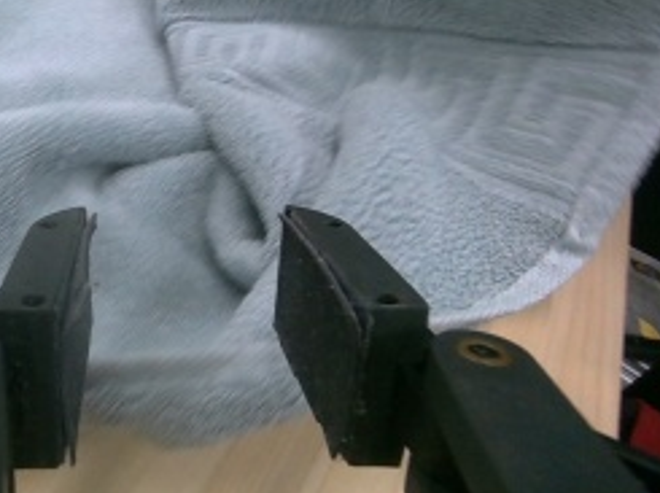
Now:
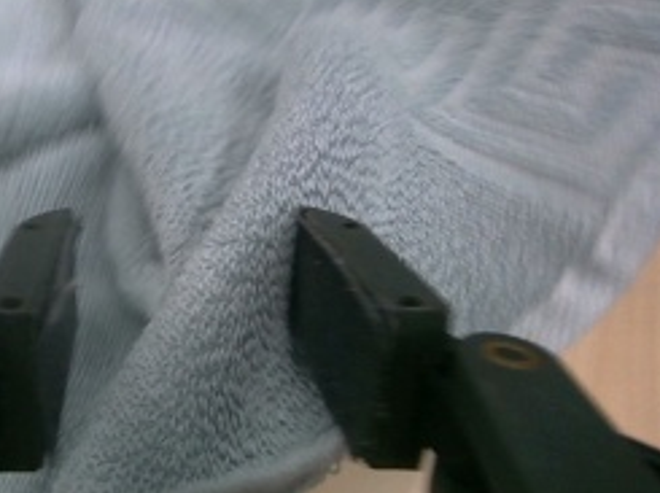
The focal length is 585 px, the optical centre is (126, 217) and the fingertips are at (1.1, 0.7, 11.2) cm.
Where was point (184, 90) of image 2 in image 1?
[270, 132]
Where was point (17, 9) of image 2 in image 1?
[132, 64]
